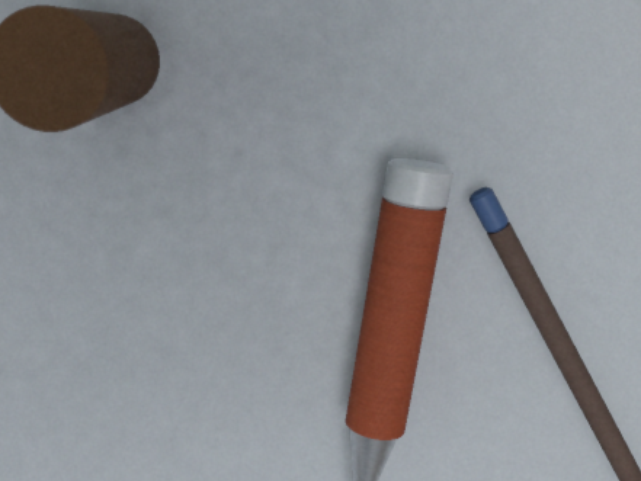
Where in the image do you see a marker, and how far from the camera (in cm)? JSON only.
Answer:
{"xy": [394, 314], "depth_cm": 23.2}

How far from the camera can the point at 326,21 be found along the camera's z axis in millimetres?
230

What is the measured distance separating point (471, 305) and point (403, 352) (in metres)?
0.030

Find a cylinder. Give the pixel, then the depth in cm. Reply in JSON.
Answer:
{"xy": [69, 66], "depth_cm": 16.4}

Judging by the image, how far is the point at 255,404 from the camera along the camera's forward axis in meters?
0.256

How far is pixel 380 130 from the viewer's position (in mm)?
237

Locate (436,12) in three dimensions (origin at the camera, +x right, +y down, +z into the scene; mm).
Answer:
(32, -62, 230)

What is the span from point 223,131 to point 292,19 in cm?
3.6

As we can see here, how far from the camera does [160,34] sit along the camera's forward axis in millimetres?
229

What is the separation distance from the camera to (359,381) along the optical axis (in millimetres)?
240

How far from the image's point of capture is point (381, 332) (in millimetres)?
234

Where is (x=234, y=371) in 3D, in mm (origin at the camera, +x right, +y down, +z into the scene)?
(-27, 41, 254)

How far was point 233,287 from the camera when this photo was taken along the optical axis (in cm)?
24.7

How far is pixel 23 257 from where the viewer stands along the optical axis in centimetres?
24.3

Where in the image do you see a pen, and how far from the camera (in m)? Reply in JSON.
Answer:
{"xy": [560, 343], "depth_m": 0.247}
